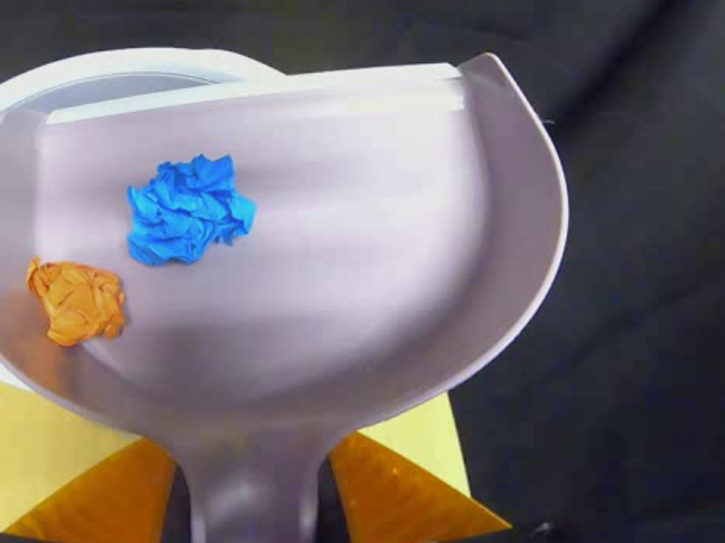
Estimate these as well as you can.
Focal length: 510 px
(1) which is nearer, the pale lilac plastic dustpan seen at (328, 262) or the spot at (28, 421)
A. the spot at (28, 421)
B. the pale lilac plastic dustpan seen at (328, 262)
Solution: B
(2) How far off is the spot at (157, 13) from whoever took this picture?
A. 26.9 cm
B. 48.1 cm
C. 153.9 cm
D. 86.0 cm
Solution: A
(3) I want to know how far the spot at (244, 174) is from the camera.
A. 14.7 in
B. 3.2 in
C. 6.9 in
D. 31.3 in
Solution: C
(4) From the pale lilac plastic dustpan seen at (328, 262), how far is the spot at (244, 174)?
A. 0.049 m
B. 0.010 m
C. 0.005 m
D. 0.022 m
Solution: A
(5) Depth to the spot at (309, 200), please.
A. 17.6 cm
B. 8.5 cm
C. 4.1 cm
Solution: A
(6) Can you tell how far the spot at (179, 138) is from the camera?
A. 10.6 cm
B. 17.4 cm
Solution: B
